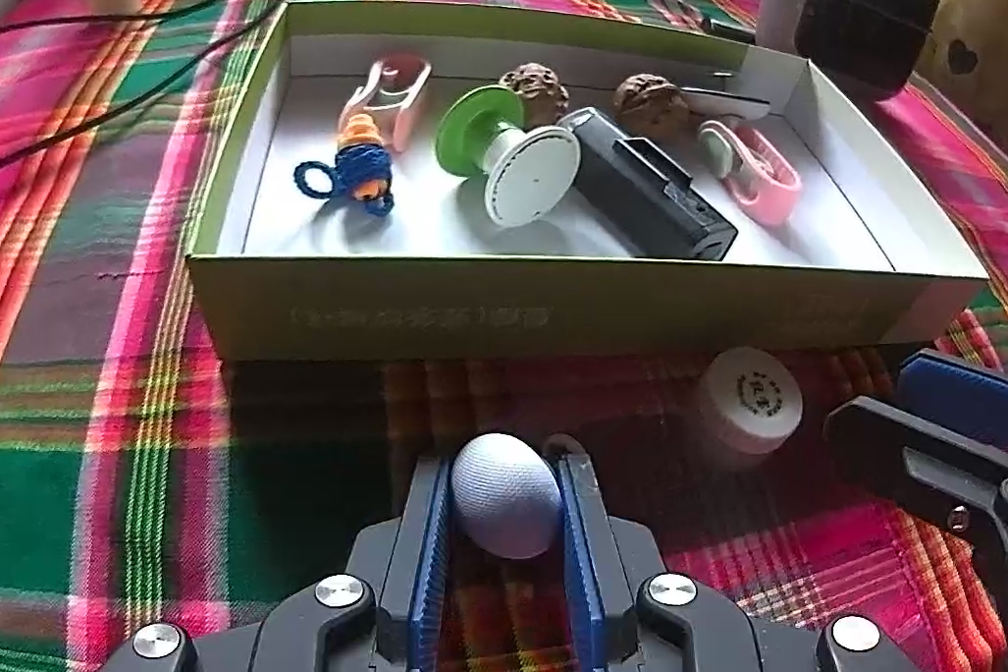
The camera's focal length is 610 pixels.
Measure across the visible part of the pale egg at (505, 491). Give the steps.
True size ≈ 2.5 cm
Edge pixels: (497, 433), (516, 560)
Size in the image = √((516 - 497)² + (560 - 433)²) = 128 px
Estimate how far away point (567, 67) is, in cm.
24.1
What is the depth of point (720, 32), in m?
0.339
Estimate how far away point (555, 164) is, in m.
0.173
